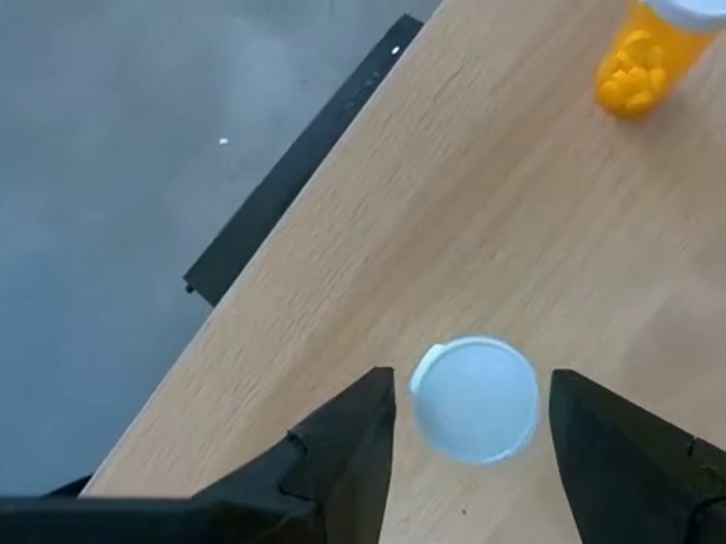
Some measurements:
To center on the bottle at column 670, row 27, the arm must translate right.
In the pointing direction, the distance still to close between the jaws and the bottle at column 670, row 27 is 2 inches.
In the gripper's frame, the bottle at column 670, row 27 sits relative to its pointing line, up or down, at 3 inches up.
